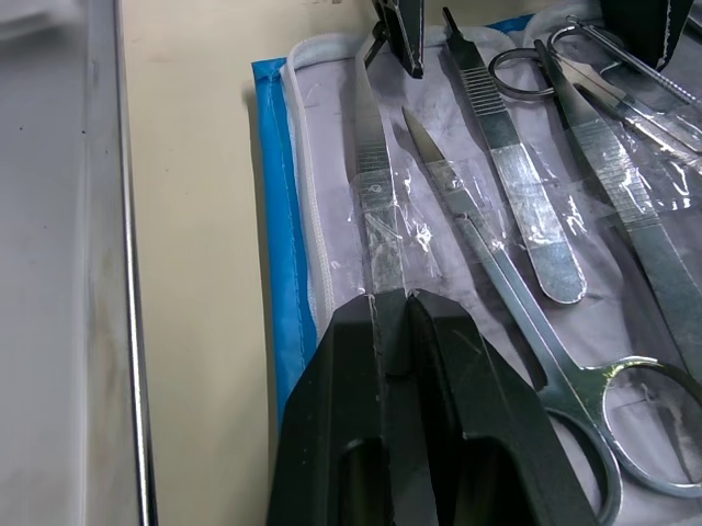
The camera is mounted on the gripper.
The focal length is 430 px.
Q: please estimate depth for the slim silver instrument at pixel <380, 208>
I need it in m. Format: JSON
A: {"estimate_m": 0.117}
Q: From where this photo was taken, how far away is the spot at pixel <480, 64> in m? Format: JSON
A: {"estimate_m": 0.142}
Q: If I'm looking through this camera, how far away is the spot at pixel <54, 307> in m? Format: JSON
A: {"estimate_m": 0.130}
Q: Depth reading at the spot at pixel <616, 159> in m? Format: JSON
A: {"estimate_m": 0.118}
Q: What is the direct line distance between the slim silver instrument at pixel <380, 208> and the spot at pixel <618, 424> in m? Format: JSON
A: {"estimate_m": 0.073}
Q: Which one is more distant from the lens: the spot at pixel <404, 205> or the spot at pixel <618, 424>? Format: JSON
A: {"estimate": "spot at pixel <404, 205>"}
